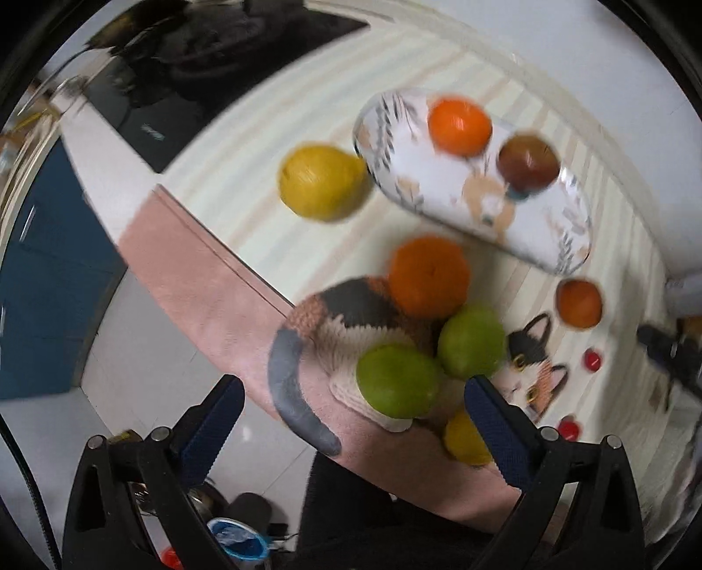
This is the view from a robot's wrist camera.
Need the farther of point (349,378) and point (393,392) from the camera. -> point (349,378)
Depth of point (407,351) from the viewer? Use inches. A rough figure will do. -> 7
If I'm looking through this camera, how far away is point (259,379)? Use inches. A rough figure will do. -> 8
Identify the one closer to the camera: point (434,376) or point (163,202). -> point (434,376)
